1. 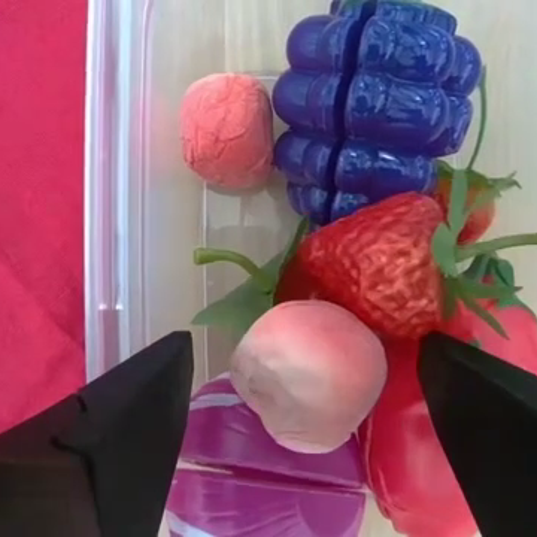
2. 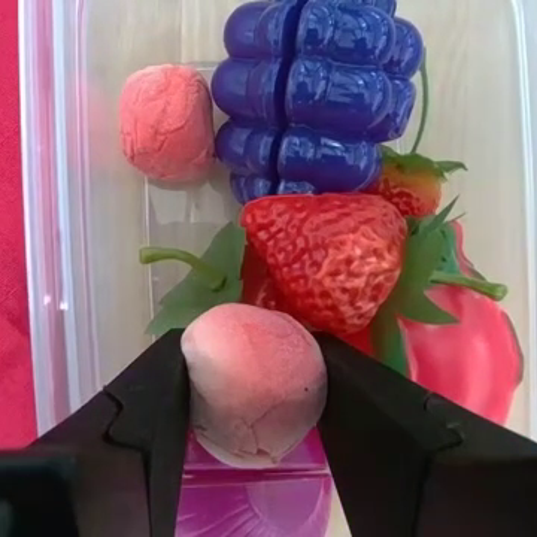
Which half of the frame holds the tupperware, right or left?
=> right
